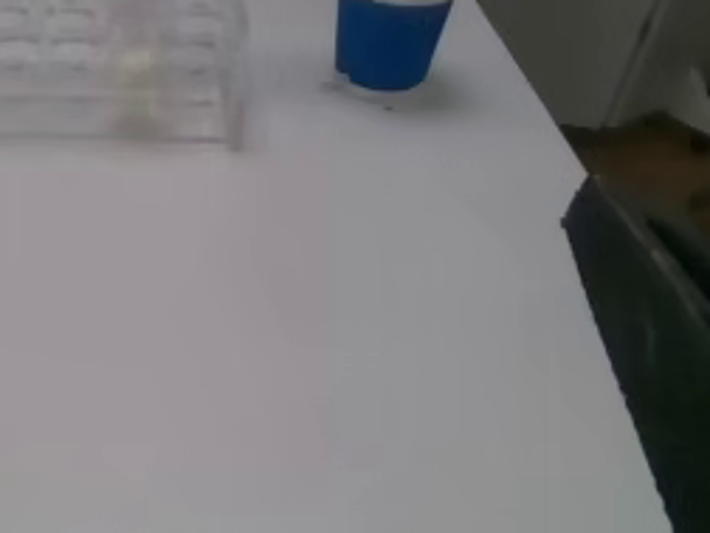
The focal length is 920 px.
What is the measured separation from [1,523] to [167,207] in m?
0.203

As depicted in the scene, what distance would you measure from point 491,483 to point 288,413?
83 mm

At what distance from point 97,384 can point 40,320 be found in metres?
0.048

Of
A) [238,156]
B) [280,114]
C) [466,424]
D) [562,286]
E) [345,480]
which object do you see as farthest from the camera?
[280,114]

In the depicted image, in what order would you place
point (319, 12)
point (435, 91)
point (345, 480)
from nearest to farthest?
point (345, 480) < point (435, 91) < point (319, 12)

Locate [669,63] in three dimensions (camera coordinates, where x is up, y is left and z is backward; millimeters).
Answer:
(386, -575, -1893)

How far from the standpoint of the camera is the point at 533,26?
1769 millimetres

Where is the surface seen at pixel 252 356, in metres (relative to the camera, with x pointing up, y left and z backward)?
(-0.040, 0.047, -0.411)

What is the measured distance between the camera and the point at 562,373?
43.8 centimetres

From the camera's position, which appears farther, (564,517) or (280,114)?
(280,114)

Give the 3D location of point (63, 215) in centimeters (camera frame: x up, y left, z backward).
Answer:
(2.6, 15.2, -46.0)

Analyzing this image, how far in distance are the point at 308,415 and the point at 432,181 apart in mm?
192

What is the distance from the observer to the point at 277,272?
17.92 inches

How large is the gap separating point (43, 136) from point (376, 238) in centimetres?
19.9

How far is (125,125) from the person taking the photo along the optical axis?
20.39 inches

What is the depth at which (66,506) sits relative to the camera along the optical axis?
1.095 feet

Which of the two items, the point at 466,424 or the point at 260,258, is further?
the point at 260,258

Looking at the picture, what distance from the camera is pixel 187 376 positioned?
39.5 cm

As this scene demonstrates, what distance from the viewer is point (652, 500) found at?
1.292 feet

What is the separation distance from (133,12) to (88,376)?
0.215 metres

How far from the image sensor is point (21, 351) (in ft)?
1.264

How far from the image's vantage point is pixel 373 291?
457 millimetres

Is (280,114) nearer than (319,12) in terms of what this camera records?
Yes
